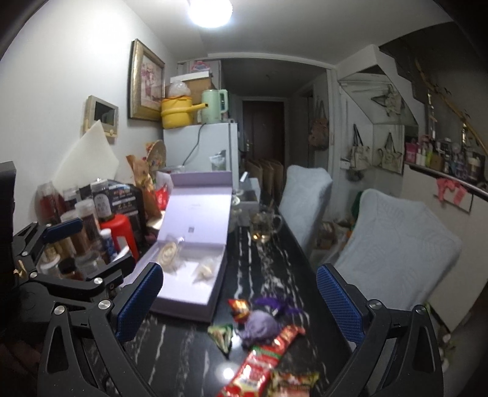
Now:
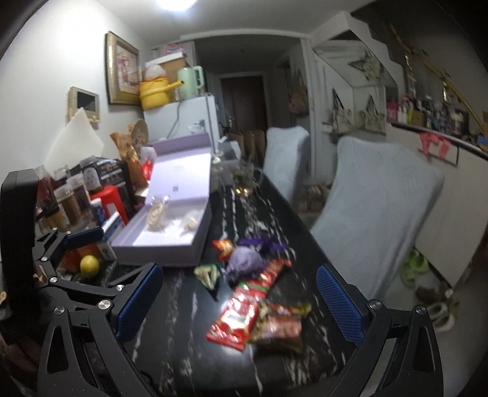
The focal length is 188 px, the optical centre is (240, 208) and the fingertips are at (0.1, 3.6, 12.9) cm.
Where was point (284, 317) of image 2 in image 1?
[294, 387]
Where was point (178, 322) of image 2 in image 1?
[189, 379]
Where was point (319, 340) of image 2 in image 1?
out of view
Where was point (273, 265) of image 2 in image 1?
[287, 331]
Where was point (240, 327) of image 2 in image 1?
[251, 390]
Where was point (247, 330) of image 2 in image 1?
[258, 394]
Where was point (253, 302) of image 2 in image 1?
[265, 368]
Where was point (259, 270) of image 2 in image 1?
[274, 336]
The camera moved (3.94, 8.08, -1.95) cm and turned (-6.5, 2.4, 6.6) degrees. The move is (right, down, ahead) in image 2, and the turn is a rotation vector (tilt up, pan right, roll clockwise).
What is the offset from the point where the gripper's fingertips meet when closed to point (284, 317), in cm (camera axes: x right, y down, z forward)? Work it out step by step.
In image 1: (294, 387)
Lens distortion: too large to triangulate
Depth ≈ 22.0 cm
Right of the camera ≈ 6.0 cm
Down from the camera ≈ 14.8 cm
From the fingertips = (right, down, depth) - fingertips = (6.0, 14.8, 22.0) - (0.1, 3.6, 12.9) = (5.9, 11.2, 9.1) cm
Between the fingers? no
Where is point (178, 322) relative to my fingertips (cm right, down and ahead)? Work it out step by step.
In image 1: (189, 379)
Lens distortion: too large to triangulate
Depth ≈ 25.7 cm
Right of the camera ≈ -10.1 cm
Down from the camera ≈ 18.8 cm
From the fingertips = (right, down, depth) - fingertips = (-10.1, 18.8, 25.7) - (0.1, 3.6, 12.9) = (-10.2, 15.2, 12.8) cm
Between the fingers? no
